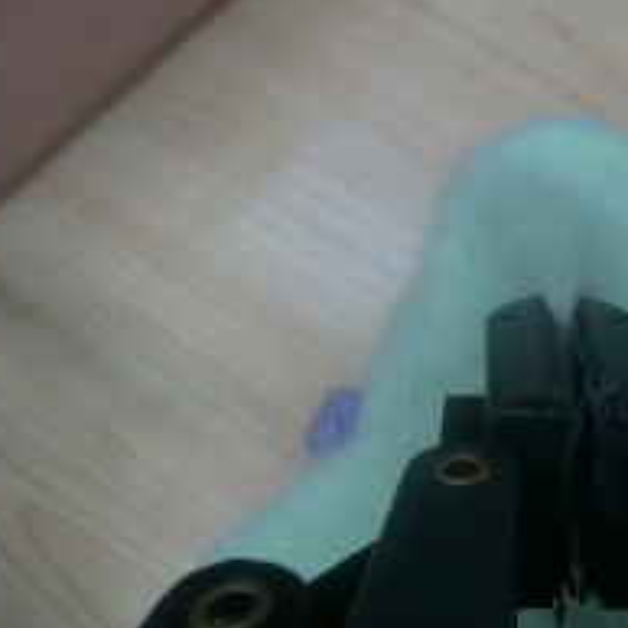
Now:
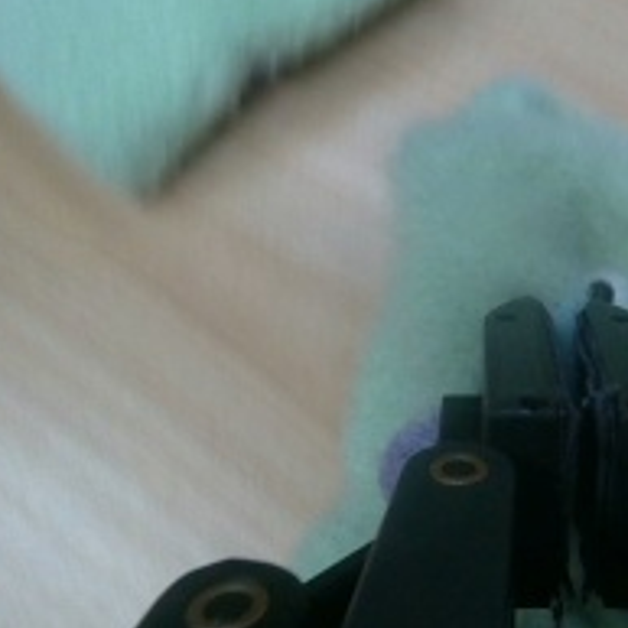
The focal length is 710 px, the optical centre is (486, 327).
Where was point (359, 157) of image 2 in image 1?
out of view
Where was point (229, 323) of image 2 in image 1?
out of view
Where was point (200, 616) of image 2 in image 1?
on the gripper
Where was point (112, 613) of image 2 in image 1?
out of view
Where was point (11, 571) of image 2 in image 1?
out of view
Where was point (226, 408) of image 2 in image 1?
out of view
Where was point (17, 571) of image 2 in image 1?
out of view
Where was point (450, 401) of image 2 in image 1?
on the gripper
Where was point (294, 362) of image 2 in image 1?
out of view
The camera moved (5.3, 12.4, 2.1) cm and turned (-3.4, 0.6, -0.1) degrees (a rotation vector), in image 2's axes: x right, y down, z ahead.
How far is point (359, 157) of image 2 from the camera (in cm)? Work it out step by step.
Match in image 1: out of view, so can't triangulate
Depth ≈ 14.5 cm
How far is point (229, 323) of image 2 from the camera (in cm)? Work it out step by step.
Match in image 1: out of view, so can't triangulate
Depth ≈ 13.2 cm
